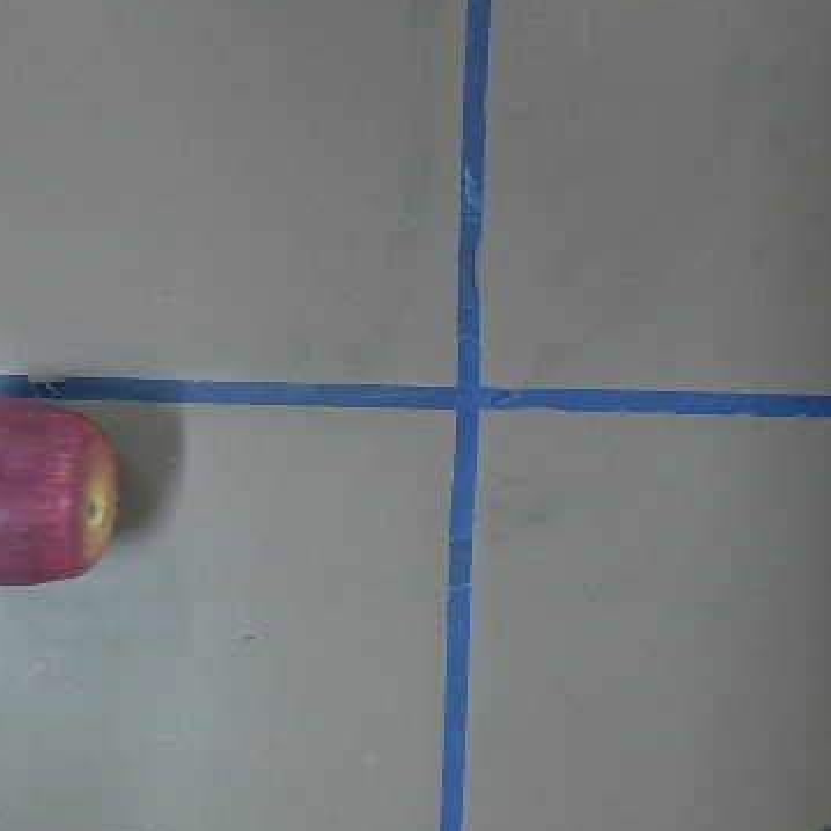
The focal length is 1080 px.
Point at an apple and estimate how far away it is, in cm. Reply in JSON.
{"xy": [15, 501], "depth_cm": 40.5}
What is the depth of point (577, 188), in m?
0.459
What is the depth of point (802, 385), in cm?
47.0
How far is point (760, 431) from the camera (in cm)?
47.2
